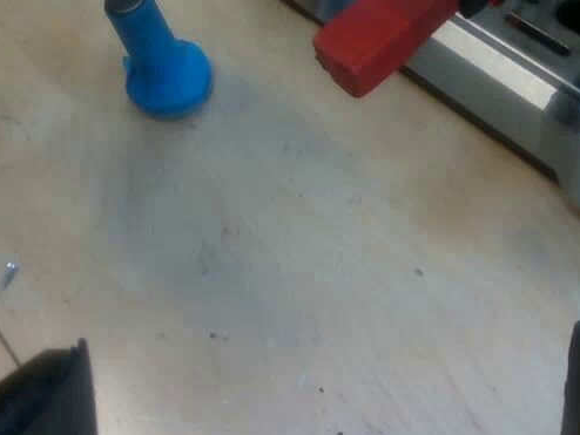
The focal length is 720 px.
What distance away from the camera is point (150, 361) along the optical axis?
35.5cm

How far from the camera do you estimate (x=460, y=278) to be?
0.344m

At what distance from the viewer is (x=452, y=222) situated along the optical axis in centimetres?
36.0

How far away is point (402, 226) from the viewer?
364 millimetres

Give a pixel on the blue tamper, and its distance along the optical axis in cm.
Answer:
(155,53), 39.8 cm

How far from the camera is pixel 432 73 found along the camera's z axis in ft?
1.214

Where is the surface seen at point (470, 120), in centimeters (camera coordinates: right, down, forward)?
(9.7, -5.3, 38.5)

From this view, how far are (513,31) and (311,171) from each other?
124mm

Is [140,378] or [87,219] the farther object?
[87,219]

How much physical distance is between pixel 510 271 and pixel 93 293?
21.3cm

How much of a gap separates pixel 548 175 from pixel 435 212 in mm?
61

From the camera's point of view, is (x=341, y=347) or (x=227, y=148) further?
(x=227, y=148)

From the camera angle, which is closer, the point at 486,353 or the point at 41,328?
the point at 486,353

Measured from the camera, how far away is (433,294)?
34.3 centimetres

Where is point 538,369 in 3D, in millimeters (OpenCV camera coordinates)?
(111, 68, 316)

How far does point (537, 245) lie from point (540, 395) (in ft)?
0.244

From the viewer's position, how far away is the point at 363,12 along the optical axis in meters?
0.234

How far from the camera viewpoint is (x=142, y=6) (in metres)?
0.378
